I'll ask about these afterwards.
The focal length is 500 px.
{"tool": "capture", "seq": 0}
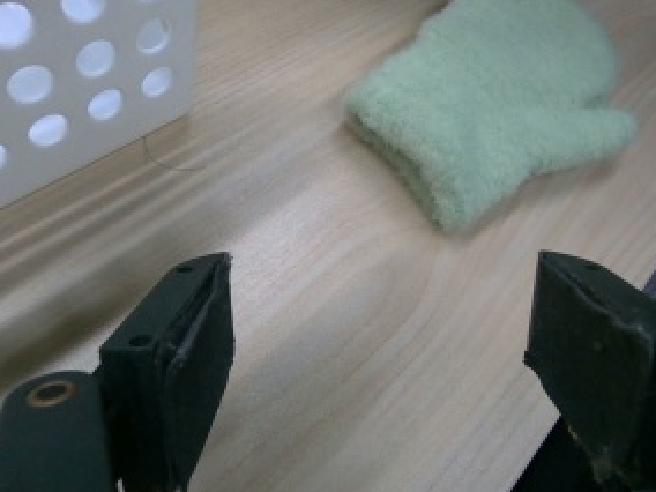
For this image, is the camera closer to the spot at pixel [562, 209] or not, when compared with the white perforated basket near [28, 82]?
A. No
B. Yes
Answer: A
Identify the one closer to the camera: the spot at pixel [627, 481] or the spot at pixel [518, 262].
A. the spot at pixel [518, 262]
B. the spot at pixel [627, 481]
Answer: B
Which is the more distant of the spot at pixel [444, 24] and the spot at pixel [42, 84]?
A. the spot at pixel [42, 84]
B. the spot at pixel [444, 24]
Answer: B
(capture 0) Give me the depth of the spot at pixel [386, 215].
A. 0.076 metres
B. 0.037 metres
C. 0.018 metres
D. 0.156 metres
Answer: D
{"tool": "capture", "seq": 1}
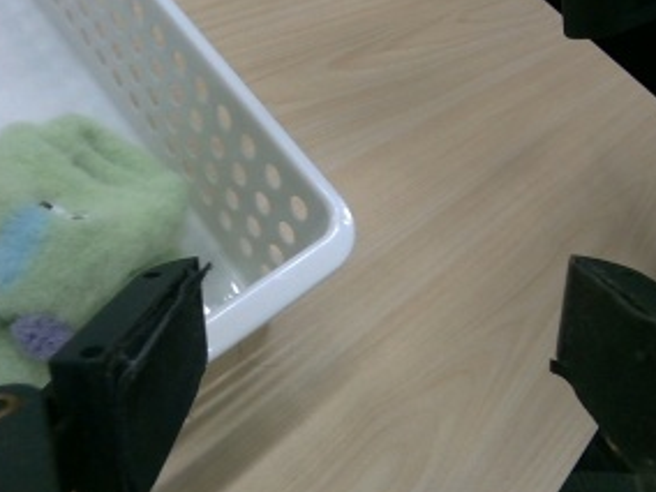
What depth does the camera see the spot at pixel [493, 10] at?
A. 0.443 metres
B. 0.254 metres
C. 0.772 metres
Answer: A
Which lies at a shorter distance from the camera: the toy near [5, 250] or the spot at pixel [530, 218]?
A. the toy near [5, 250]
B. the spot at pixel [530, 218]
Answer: A
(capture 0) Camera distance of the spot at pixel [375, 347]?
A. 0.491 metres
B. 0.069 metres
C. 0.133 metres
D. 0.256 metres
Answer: C
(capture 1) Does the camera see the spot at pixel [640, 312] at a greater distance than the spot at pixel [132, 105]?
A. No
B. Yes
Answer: A
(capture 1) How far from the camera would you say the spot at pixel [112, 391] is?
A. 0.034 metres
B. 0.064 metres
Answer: B
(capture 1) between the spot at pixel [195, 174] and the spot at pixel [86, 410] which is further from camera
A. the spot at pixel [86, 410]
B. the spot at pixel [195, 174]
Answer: B
